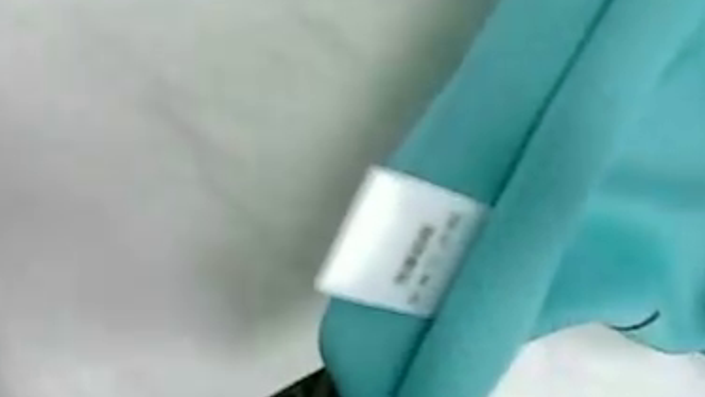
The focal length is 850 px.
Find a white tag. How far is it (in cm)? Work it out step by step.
Position in the image: (409, 229)
Edges: (374, 305), (430, 183)
Span in the image = √((430 - 374)² + (305 - 183)²) = 134 px
True span ≈ 1.7 cm
Distance from the camera = focal length · true span / span in the image = 850 · 1.7 / 134 = 10.8 cm
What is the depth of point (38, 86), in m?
0.135
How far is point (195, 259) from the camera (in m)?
0.151
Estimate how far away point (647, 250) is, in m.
0.143
